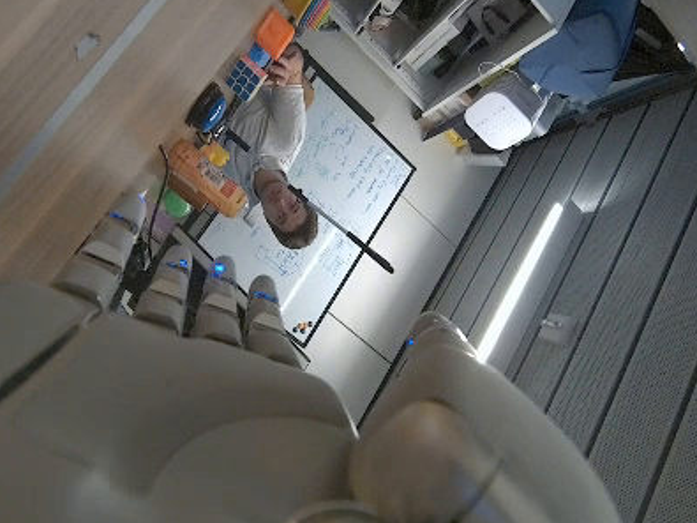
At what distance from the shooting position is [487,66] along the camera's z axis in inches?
68.66

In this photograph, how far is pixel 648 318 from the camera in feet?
4.997

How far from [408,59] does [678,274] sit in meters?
1.373

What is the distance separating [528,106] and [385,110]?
0.708 m

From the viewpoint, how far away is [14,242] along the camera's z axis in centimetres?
28.8

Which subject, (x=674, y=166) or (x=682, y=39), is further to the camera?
(x=674, y=166)

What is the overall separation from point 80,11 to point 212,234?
5.557 feet

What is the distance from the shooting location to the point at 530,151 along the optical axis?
8.129 feet

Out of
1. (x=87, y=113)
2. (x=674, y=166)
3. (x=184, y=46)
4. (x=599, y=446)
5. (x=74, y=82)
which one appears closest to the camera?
(x=74, y=82)

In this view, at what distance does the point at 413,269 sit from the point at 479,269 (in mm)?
353

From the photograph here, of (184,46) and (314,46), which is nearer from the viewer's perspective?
(184,46)

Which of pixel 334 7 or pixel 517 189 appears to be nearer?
pixel 334 7

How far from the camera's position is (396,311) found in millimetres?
2402

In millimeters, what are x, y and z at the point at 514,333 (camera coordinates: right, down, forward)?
(733, 296, 1893)

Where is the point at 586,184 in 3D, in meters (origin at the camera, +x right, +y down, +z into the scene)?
(1.136, -0.349, 2.056)

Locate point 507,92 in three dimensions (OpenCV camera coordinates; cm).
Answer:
(65.9, -66.4, 174.0)

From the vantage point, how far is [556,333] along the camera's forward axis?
1.769 meters

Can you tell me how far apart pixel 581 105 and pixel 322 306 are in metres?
1.642

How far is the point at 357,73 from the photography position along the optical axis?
82.11 inches

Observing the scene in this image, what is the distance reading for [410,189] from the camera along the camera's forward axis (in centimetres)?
231.0

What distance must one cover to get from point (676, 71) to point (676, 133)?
0.240 metres

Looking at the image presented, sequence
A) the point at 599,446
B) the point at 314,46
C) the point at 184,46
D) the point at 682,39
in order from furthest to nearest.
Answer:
the point at 314,46, the point at 599,446, the point at 682,39, the point at 184,46

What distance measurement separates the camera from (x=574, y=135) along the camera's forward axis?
2301 millimetres
